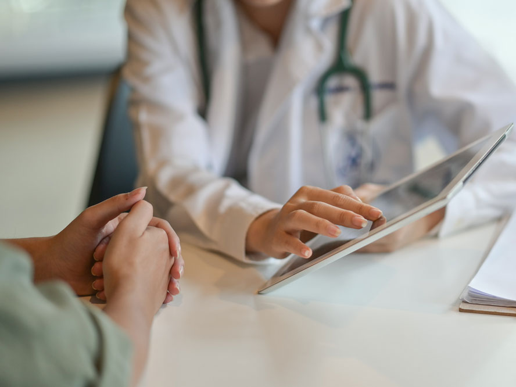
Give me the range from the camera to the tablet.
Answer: 30.1 inches
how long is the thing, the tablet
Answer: 10.2 inches
